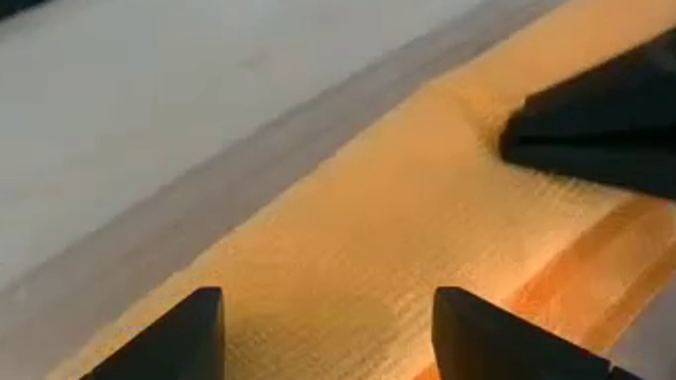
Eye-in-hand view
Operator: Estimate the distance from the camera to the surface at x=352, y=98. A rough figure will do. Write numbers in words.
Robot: Nineteen centimetres.
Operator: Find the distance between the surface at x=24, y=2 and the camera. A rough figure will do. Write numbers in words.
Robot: Seventeen centimetres.
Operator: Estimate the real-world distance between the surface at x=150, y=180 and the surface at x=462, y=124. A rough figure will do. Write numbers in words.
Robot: Eight centimetres.
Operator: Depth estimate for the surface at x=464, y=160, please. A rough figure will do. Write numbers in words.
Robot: Sixteen centimetres.
